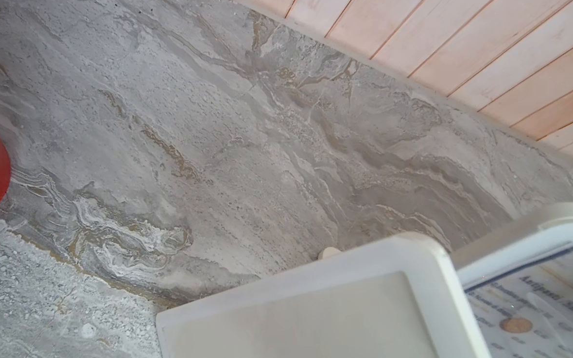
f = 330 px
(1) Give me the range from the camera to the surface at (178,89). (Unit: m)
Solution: about 0.329 metres
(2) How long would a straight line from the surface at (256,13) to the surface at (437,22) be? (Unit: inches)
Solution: about 9.1 inches
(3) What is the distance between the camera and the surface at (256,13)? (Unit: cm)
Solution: about 41.8 centimetres
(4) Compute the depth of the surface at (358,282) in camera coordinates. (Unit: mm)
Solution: about 119 millimetres
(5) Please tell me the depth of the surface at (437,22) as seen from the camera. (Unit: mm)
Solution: about 471 millimetres
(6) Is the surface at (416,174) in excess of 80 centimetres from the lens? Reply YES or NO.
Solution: NO
